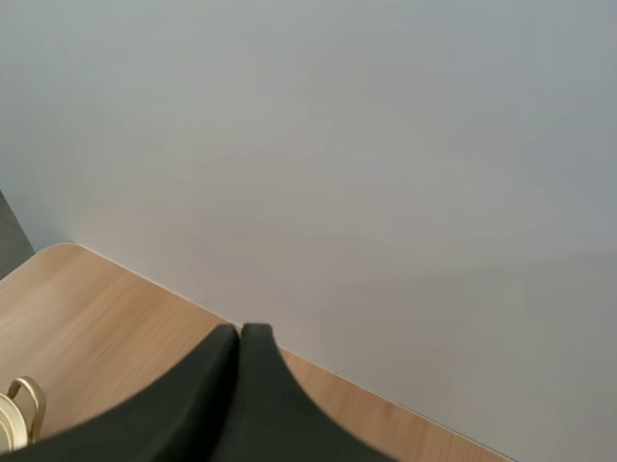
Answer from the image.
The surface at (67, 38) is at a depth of 42.0 cm.
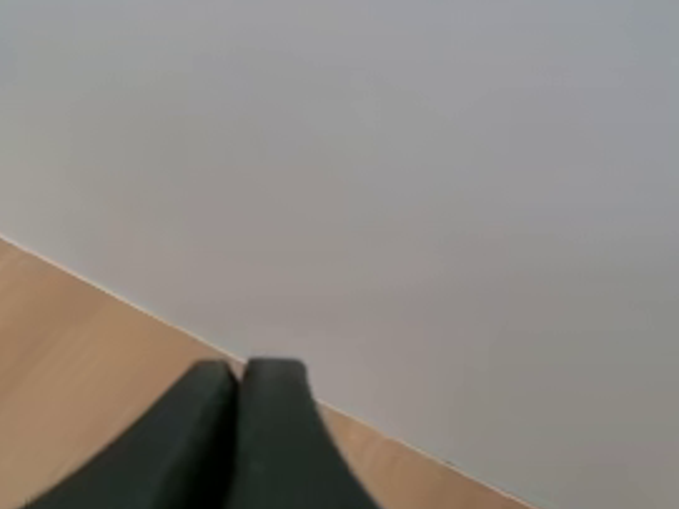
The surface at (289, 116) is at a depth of 44.5 cm.
